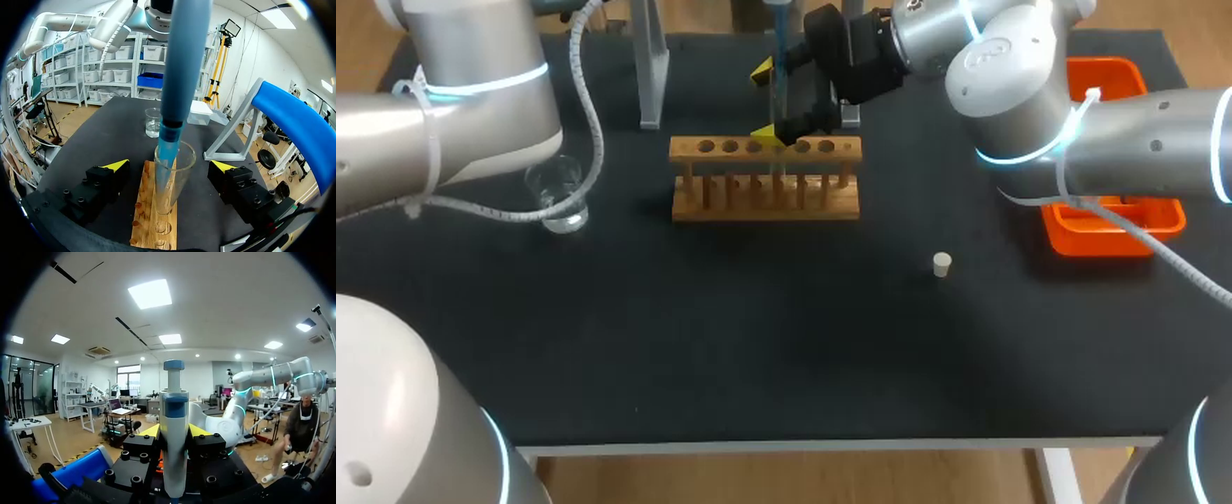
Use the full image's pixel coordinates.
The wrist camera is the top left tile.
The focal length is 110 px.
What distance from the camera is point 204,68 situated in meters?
1.855

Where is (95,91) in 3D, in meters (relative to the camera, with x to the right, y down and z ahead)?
(-1.478, -0.613, 1.758)

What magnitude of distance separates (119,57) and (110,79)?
44.0 centimetres

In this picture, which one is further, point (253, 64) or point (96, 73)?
point (253, 64)

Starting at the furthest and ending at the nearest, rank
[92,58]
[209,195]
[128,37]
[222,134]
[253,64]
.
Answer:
1. [253,64]
2. [92,58]
3. [128,37]
4. [222,134]
5. [209,195]

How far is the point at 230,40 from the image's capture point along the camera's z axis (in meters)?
1.196

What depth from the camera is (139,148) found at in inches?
12.54

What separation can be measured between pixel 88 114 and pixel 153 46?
166.5 cm

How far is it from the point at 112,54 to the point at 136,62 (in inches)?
20.96

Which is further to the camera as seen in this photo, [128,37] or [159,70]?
[159,70]

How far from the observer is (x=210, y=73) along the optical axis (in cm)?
151.1

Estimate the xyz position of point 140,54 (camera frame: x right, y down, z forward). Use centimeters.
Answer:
(-46.4, -107.2, 147.2)

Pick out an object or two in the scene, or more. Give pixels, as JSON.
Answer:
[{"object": "clear test tube", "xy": [173, 184]}]

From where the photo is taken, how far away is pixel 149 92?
2.033 meters

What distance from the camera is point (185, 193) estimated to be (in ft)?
0.710

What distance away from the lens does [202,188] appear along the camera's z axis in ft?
0.753

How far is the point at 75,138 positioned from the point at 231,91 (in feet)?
8.787

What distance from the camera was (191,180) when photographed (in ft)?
0.825
